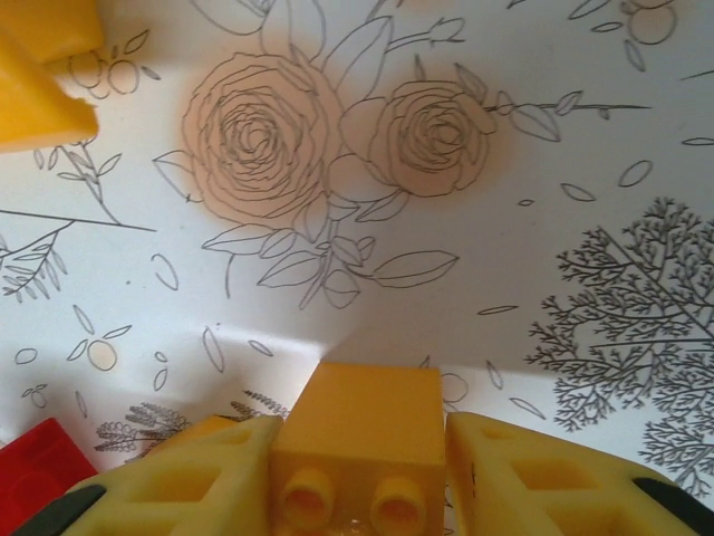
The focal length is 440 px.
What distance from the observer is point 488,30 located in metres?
0.093

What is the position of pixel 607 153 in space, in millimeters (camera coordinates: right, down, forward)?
(54, -25, 95)

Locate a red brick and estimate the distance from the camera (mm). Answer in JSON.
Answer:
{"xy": [34, 475], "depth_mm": 118}

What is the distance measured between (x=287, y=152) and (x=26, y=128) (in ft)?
0.167

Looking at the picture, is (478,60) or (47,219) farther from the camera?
(47,219)

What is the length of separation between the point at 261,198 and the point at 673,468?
122mm

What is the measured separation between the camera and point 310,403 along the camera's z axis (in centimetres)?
9.3

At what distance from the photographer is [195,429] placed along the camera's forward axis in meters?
0.123

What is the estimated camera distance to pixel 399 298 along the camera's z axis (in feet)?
0.355

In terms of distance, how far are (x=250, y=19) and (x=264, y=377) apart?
8.9cm

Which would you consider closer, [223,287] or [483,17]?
[483,17]

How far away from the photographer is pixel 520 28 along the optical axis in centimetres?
9.2

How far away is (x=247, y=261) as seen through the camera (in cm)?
11.2

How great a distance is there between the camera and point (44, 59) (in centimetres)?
10.1

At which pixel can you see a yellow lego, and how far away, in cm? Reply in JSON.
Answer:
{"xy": [363, 429], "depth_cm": 8.3}

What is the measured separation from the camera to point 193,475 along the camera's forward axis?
0.071 metres

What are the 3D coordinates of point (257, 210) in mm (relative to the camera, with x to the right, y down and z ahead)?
(-26, -14, 109)

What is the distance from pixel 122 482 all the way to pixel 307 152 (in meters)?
0.075
